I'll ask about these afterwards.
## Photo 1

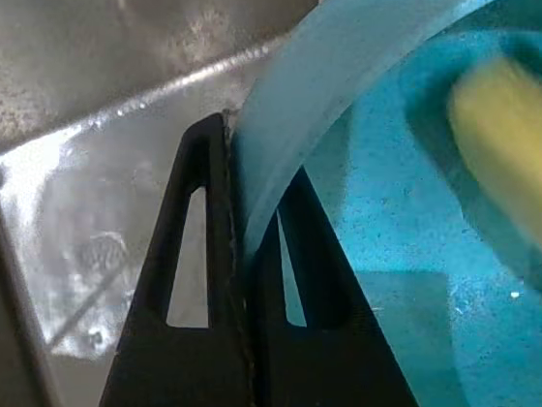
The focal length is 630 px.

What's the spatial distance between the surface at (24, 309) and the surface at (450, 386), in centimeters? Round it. About 38 cm, straight-line.
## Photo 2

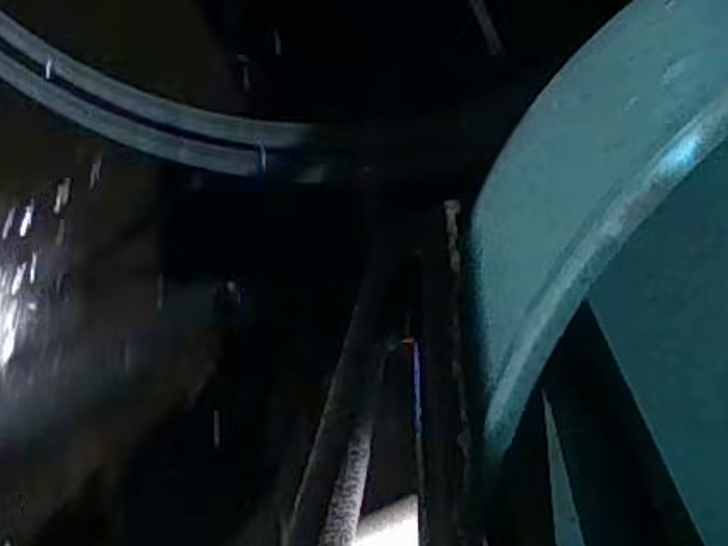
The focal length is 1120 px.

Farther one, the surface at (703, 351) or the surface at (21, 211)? Probably the surface at (21, 211).
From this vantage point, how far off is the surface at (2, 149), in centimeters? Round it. It's about 20 cm away.
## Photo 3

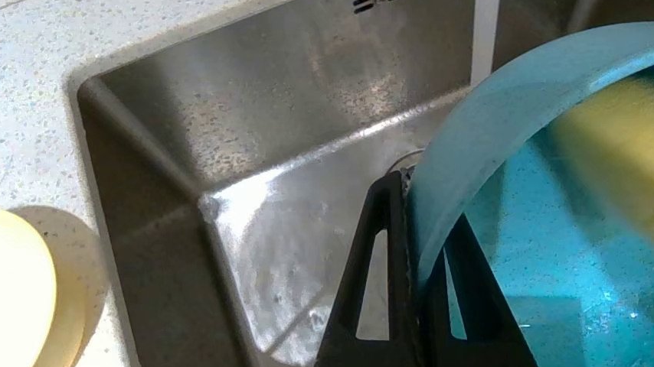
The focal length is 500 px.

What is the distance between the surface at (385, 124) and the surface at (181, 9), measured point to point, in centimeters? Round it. About 25 cm apart.
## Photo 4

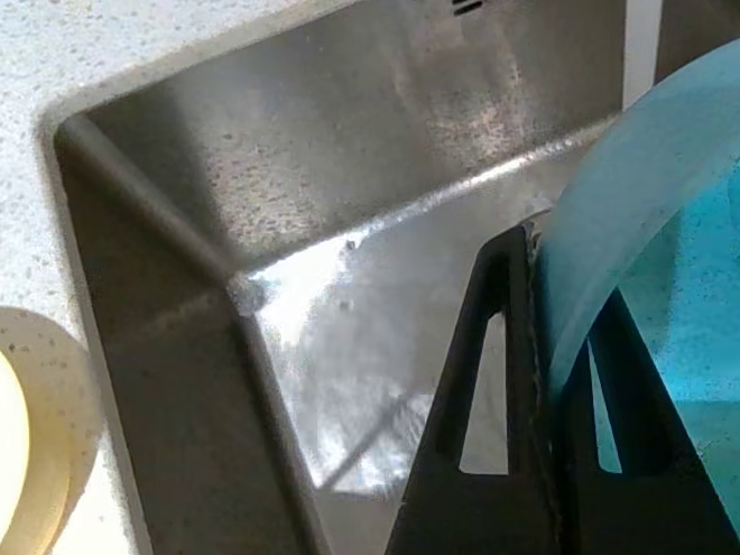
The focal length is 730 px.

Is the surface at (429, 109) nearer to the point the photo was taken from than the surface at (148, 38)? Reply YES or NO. NO
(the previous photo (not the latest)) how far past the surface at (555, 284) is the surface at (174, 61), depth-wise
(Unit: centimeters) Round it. by 23 cm
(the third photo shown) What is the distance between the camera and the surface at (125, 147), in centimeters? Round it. The depth is 42 cm.
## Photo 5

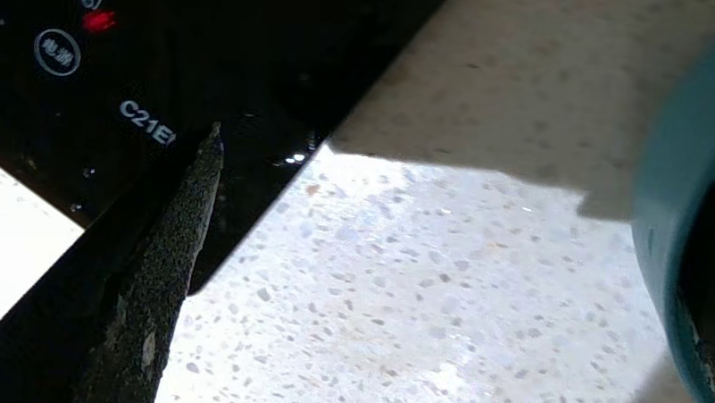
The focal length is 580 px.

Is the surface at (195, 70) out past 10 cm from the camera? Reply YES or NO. YES
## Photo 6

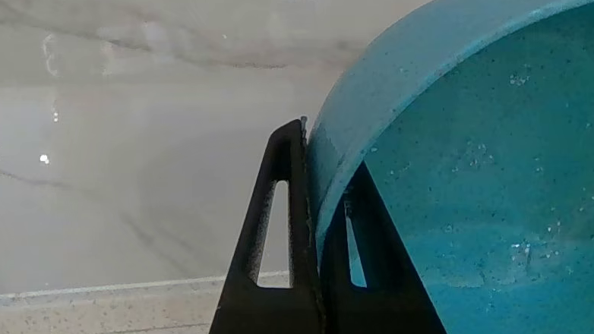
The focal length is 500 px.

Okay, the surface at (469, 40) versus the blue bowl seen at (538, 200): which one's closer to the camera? The surface at (469, 40) is closest.
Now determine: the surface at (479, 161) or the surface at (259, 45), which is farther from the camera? My answer is the surface at (259, 45).
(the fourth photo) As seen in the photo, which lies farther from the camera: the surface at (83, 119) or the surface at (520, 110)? The more distant is the surface at (520, 110).
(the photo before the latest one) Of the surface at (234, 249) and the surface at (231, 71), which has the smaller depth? The surface at (231, 71), by the look of it.
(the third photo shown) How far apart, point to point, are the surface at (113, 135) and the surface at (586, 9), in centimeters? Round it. 48 cm or so.
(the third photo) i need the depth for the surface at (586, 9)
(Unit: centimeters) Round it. Its depth is about 51 cm.
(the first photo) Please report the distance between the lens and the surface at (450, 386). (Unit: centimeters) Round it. Roughly 19 cm.
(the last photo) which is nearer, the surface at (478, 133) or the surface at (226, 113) The surface at (478, 133) is nearer the lens.
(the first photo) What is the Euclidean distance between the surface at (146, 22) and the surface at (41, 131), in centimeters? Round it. Around 14 cm.
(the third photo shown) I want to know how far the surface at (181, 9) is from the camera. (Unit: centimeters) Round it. Close to 40 cm.
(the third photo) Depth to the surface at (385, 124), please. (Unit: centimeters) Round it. Estimated at 56 cm.
